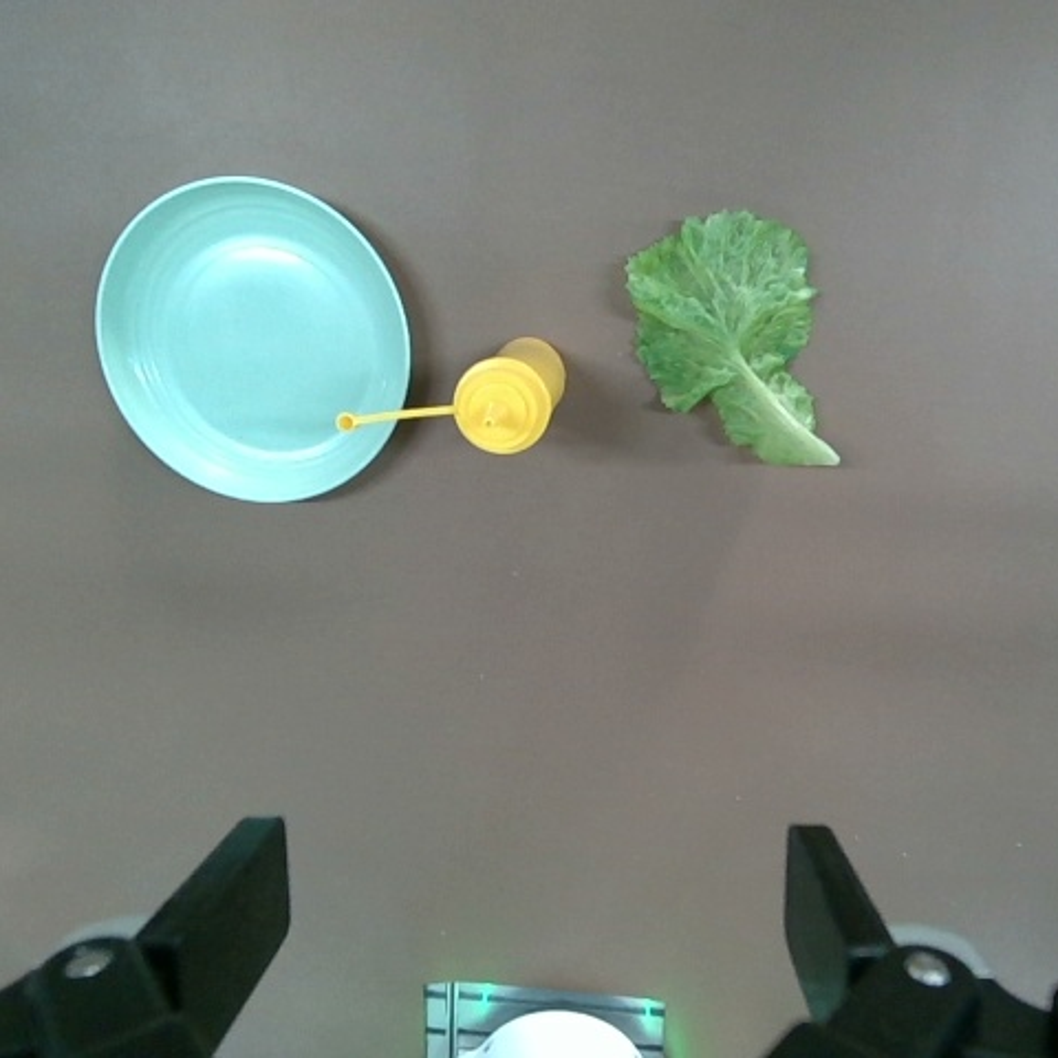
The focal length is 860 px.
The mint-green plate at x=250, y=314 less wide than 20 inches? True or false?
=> true
